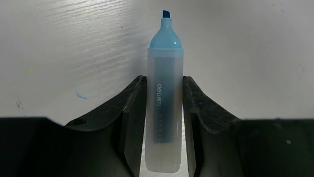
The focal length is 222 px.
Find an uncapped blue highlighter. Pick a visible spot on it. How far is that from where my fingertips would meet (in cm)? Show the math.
Where the fingertips would meet: pixel (164, 80), depth ≈ 14.9 cm
Uncapped blue highlighter: pixel (164, 104), depth ≈ 13.9 cm
Forward = object depth - fingertip depth = 13.9 - 14.9 = -1.0 cm
Right of the fingertips ≈ 0.0 cm
Down from the fingertips ≈ 1.4 cm
Total distance = √(forward² + right² + down²) = √((-1.0)² + 0.0² + 1.4²) = 1.7 cm
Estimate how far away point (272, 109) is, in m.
0.23
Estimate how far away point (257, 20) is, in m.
0.23
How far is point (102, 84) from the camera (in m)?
0.16
